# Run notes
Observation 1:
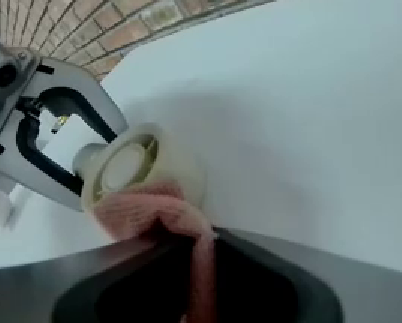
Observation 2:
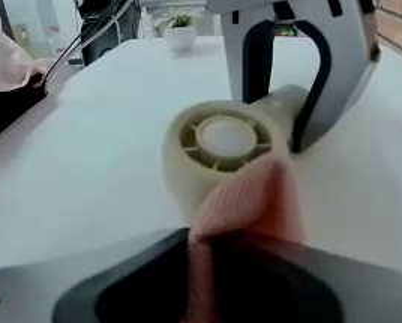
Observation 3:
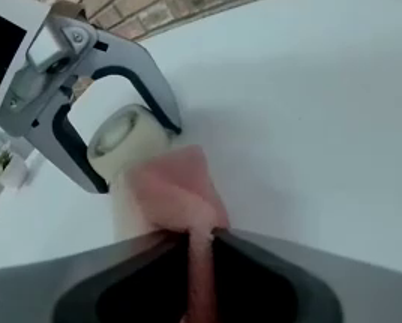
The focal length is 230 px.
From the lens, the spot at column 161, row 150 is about 18.9 centimetres away.
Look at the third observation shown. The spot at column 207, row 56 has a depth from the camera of 29.1 centimetres.
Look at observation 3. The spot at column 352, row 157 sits 11.8 centimetres from the camera.
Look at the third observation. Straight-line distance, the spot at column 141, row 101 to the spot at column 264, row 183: 23.3 centimetres.
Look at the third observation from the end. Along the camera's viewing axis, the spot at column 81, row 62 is 74.7 centimetres out.
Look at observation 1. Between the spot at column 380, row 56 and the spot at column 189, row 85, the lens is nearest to the spot at column 380, row 56.
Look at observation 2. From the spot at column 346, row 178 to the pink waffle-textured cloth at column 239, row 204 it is 10.0 centimetres.
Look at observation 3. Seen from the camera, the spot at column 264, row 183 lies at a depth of 14.1 centimetres.
